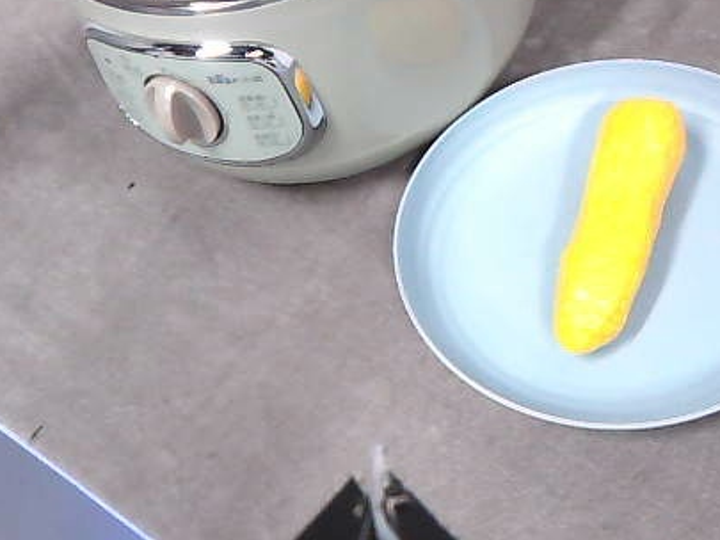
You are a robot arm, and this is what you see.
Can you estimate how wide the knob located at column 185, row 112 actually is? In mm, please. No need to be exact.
38
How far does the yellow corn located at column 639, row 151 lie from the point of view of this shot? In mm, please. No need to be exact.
363
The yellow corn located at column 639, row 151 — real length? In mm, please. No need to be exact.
126
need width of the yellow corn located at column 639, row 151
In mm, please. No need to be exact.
34
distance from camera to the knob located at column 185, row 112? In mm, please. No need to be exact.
373
